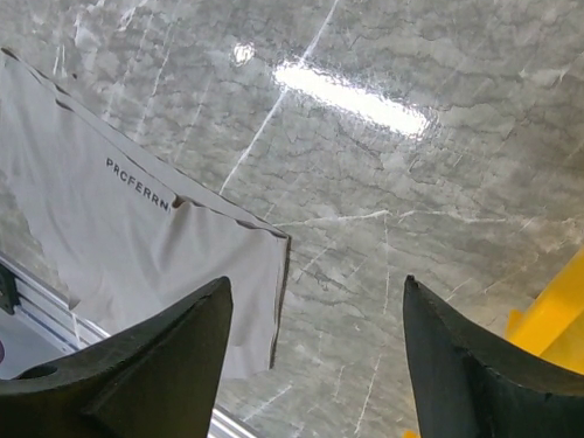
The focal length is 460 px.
### Estimate how far from the lens the spot at (58,377) is.
A: 0.14 m
B: 0.07 m
C: 0.04 m
B

### Figure out whether the spot at (189,49) or the spot at (421,0) is nearer the camera.
A: the spot at (421,0)
B: the spot at (189,49)
A

### In this image, is the spot at (161,206) over 0.2 m away from the camera?
A: No
B: Yes
B

### What depth would a depth sensor at the camera report for the spot at (369,404)?
A: 0.15 m
B: 0.03 m
C: 0.07 m
D: 0.31 m
D

